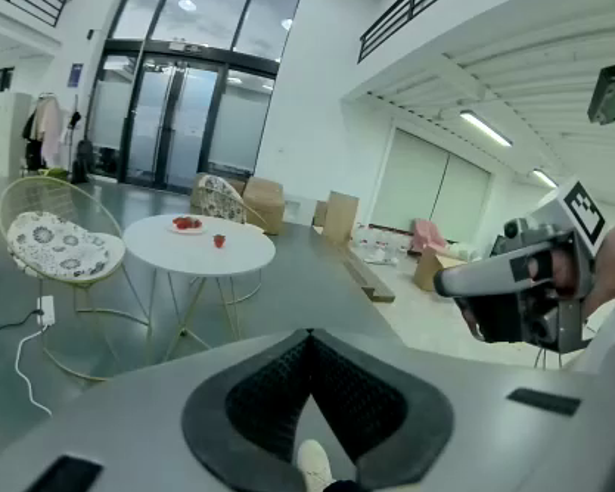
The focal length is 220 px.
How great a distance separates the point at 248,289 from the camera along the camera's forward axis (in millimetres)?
1692

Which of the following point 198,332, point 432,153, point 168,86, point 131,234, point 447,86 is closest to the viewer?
point 131,234

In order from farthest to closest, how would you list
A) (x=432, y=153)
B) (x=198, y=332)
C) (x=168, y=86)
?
(x=432, y=153)
(x=168, y=86)
(x=198, y=332)

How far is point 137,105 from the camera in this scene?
295.3 cm

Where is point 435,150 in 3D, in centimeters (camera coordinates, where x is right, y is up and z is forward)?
(286.8, 206.2, 426.7)

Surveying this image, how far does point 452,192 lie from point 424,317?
3740mm

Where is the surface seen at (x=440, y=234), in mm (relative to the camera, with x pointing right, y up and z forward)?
(3047, 207, 4687)

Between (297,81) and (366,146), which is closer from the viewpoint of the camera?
(297,81)

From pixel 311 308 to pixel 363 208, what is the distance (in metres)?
3.13

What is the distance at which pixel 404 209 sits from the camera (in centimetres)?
462.9

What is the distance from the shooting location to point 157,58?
2.70 meters

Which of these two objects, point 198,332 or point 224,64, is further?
point 224,64

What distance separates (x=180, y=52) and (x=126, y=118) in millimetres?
1546

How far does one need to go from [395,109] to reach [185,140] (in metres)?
4.06

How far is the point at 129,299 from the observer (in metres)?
1.14

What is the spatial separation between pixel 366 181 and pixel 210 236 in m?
3.96

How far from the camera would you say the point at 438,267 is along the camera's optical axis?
3029 mm

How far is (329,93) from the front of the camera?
11.107ft

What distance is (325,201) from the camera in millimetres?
4100

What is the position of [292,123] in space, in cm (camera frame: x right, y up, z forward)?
(-25.4, 211.5, 346.9)

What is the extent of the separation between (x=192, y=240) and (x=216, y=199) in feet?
2.13

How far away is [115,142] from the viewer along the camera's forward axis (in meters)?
3.06

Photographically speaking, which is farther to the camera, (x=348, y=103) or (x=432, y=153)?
(x=432, y=153)
